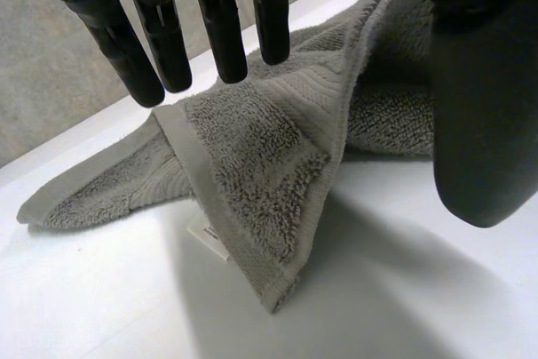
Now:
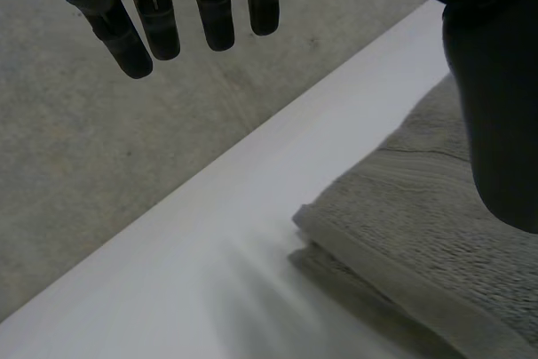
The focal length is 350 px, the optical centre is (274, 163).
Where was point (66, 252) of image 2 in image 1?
[60, 114]
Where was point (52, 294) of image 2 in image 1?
[47, 148]
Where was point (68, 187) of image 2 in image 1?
[65, 48]
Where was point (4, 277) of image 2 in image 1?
[1, 127]
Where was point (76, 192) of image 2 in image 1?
[73, 55]
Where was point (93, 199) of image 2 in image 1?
[89, 65]
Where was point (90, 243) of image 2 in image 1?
[84, 109]
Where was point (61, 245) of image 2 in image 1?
[56, 106]
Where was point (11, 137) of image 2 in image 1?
out of view
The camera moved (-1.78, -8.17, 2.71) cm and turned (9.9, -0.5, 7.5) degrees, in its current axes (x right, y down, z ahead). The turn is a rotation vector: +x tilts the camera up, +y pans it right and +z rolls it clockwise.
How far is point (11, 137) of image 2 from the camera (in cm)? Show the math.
In image 1: out of view, so can't triangulate
Depth ≈ 51.9 cm
